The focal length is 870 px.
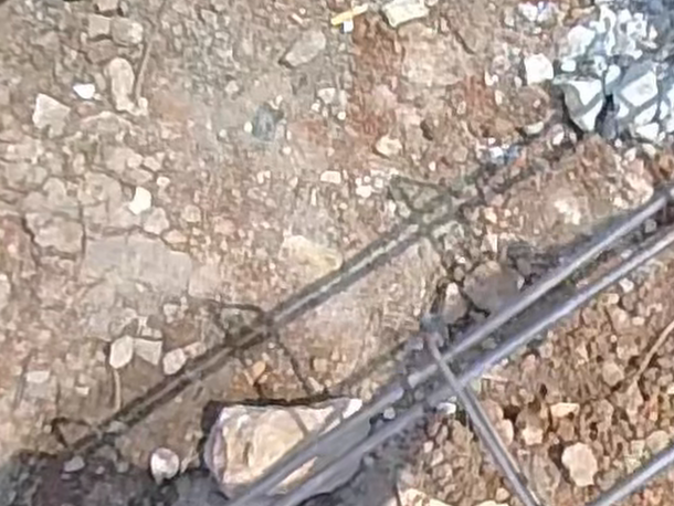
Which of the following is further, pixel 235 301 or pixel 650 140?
pixel 235 301

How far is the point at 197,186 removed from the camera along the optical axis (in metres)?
0.794

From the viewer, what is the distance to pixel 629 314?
70.9 cm

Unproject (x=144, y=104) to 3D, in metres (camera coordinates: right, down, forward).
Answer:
(-0.172, -0.135, 0.813)

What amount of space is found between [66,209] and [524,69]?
16.47 inches

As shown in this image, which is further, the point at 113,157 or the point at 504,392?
the point at 113,157

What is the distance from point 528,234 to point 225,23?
333mm

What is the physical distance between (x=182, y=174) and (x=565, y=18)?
1.199ft

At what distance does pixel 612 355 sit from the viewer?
711 millimetres

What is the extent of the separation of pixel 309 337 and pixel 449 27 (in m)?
0.299

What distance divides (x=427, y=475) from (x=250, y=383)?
0.172 m

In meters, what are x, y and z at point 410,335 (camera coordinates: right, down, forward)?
(0.064, 0.071, 0.755)

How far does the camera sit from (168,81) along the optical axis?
81.1 cm

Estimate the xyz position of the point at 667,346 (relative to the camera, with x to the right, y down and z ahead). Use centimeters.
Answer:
(27.5, 7.8, 70.0)

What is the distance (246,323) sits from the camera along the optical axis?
0.777m

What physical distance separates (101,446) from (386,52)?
0.422 meters

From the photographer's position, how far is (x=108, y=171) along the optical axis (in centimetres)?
80.5

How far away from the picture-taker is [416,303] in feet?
2.482

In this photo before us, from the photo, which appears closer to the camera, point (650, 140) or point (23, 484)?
point (650, 140)

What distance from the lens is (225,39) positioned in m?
0.800

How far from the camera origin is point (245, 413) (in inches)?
28.91
